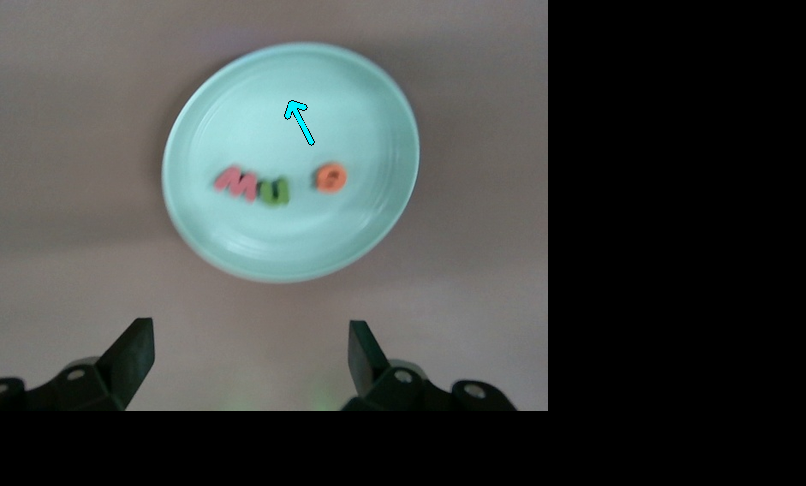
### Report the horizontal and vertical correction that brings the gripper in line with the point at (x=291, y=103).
right 0.9 in / up 5.0 in

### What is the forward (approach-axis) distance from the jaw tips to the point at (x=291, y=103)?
3.8 in

